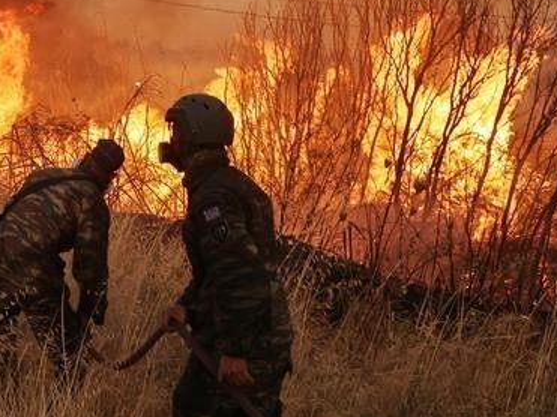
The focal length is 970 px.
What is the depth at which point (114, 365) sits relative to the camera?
3794 mm

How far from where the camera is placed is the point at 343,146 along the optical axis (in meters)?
8.04

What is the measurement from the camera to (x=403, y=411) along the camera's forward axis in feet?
14.2

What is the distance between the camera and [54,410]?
3981mm

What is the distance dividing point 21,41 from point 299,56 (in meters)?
13.5

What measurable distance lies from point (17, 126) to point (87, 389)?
5380mm

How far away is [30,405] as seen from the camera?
4.08 m

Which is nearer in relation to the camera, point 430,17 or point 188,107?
point 188,107

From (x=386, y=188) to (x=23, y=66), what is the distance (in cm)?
1339

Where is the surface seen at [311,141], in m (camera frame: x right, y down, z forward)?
(0.27, -0.55, 8.14)

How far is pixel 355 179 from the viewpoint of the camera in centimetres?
791

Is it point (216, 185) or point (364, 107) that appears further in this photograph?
point (364, 107)

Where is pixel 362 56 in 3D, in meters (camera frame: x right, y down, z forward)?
(0.69, -1.27, 8.21)

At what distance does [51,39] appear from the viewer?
2557 centimetres

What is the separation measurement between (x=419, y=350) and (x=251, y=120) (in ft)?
13.3

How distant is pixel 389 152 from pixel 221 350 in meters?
5.01

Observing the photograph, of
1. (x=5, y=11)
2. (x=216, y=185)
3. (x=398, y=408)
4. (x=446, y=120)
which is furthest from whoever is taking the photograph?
(x=5, y=11)

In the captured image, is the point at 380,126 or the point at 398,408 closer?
the point at 398,408

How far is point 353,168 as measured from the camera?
26.1 feet

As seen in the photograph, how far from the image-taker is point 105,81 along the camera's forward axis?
35.2ft

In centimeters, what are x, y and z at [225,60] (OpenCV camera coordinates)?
(-46, -130, 854)

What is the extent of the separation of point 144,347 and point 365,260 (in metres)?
3.14

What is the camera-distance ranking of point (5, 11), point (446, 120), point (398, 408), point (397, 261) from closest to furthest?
1. point (398, 408)
2. point (397, 261)
3. point (446, 120)
4. point (5, 11)
